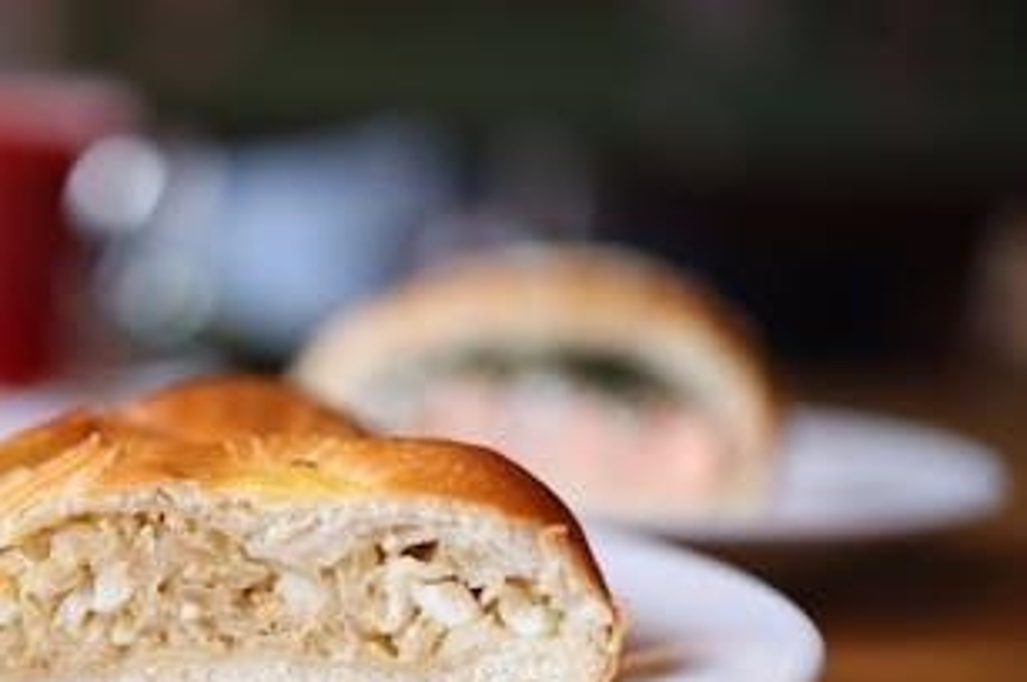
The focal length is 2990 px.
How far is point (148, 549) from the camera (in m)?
0.47
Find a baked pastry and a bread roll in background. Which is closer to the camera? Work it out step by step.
Baked pastry: pixel (138, 586), depth ≈ 46.7 cm
Bread roll in background: pixel (567, 376), depth ≈ 70.8 cm
Depths: 46.7 < 70.8
Answer: baked pastry
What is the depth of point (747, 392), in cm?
67.6
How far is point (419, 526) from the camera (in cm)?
45.4
